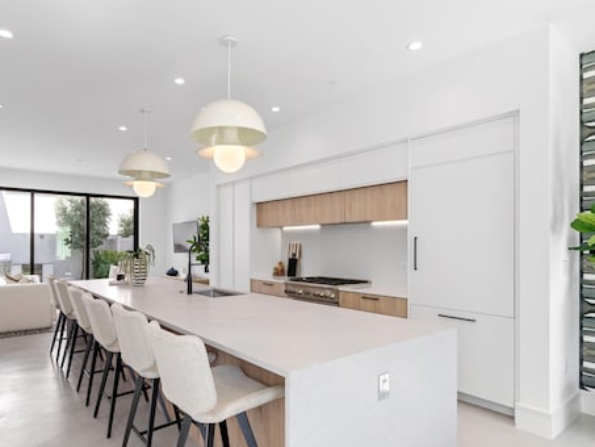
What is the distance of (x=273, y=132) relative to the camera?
5.19 meters

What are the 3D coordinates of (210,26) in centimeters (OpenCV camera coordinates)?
(-61, -136, 277)

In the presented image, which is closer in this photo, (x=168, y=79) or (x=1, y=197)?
(x=168, y=79)

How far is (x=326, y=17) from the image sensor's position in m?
2.72

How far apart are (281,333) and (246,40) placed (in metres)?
2.17

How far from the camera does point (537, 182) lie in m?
2.92

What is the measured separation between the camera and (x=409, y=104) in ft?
12.1

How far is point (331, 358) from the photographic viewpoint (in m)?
1.60

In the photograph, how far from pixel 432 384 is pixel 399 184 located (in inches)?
86.7

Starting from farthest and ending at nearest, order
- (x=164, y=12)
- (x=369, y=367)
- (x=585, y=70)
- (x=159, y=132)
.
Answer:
1. (x=159, y=132)
2. (x=585, y=70)
3. (x=164, y=12)
4. (x=369, y=367)

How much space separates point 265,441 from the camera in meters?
1.94

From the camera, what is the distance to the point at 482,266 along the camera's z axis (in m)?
3.22

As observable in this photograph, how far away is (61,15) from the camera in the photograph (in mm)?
2542

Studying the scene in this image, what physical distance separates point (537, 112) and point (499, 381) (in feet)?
6.54

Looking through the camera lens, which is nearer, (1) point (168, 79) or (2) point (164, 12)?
(2) point (164, 12)

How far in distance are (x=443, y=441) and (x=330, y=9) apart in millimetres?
2635

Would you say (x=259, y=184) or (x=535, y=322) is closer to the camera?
(x=535, y=322)

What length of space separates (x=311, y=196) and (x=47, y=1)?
126 inches

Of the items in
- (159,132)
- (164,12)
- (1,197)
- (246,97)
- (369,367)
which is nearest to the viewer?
(369,367)

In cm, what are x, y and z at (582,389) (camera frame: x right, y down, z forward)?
(219, 129, 320)

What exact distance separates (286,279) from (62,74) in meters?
3.41

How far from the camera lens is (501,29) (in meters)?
2.94

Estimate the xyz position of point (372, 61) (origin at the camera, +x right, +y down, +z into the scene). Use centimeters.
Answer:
(60, -133, 337)
